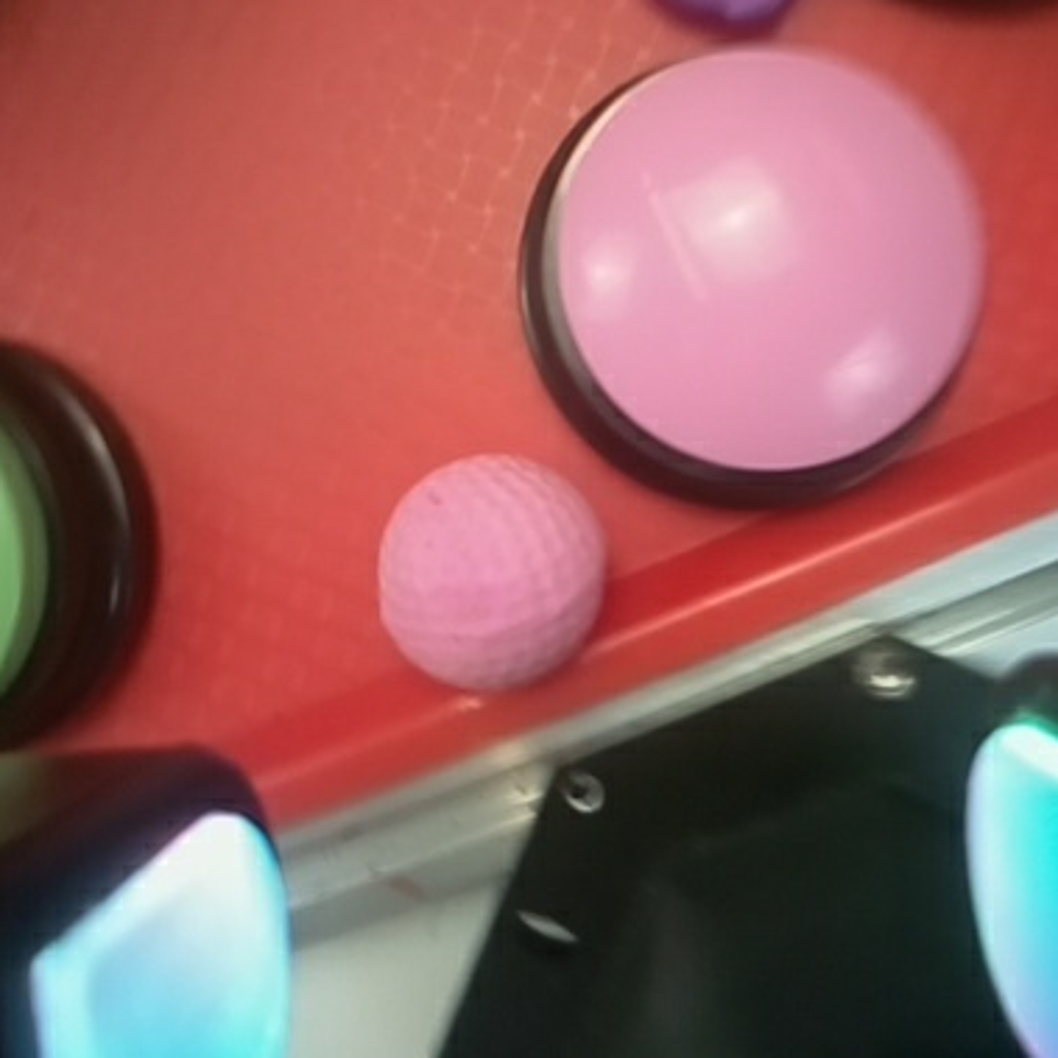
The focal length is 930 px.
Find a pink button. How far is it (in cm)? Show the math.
Pixel: (752, 252)
Opposite edges: (526, 276), (981, 276)
Size in pixels = 981 − 526 = 455 px
True size ≈ 7.7 cm
Depth = focal length × true size ÷ size in pixels = 930 × 7.7 ÷ 455 = 15.7 cm
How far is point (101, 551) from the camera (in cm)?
16.9
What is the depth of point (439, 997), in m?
0.185
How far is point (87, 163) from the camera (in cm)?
18.3
